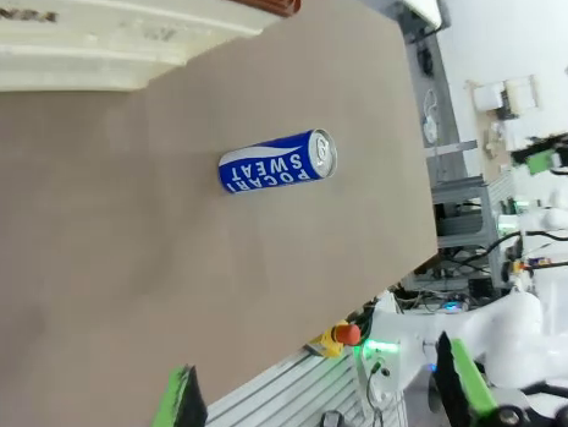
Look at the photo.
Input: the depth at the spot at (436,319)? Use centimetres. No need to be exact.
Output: 91 cm
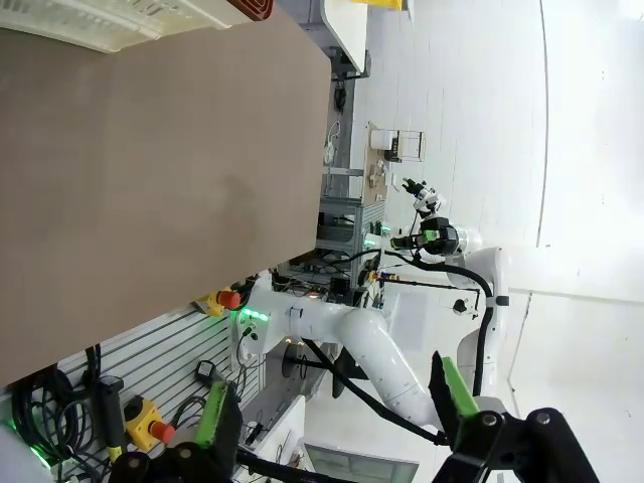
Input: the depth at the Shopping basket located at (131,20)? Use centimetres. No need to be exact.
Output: 24 cm
